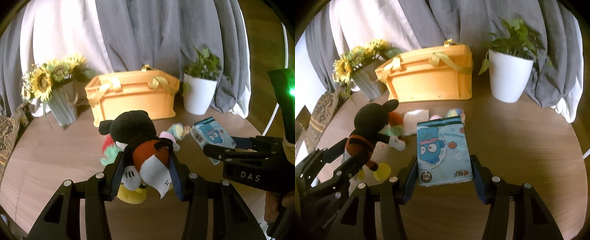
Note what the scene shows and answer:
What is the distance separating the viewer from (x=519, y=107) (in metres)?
0.30

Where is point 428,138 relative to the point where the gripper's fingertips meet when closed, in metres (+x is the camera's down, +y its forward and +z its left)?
(-0.025, -0.017, 0.017)

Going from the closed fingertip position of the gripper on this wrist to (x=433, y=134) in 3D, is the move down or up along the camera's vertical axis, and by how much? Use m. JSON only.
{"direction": "up", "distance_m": 0.029}

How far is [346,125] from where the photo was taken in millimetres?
350

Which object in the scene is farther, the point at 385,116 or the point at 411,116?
the point at 411,116

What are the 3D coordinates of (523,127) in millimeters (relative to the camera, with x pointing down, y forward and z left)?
(0, 250, -213)

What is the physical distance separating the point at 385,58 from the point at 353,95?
39.8 cm

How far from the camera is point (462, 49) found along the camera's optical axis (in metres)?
0.35

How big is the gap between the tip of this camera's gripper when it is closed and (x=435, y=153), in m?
0.03

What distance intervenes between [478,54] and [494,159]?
1.200ft

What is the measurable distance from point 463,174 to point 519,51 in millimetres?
336

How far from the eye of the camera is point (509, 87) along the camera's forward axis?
0.27 metres

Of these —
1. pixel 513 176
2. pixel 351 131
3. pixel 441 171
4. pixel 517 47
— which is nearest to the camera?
pixel 441 171

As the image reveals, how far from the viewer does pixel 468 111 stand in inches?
12.15

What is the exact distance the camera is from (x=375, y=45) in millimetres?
296

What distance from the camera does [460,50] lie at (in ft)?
1.17

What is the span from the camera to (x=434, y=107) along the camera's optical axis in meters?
0.33

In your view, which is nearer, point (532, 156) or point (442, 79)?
point (532, 156)

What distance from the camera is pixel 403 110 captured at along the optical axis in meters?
0.34

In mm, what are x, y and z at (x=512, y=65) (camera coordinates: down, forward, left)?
(-153, 216, -171)

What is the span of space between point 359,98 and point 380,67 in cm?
34.3

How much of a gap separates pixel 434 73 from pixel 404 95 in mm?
136

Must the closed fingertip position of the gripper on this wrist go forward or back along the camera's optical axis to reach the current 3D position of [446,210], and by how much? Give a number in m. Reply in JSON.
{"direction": "forward", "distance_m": 0.027}

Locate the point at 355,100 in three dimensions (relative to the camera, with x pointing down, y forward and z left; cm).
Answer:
(-14.9, 48.7, 50.0)

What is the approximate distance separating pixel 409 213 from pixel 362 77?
1.561 ft

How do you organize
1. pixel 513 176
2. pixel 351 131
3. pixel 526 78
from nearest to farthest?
pixel 513 176, pixel 526 78, pixel 351 131

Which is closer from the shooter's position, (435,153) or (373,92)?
(435,153)
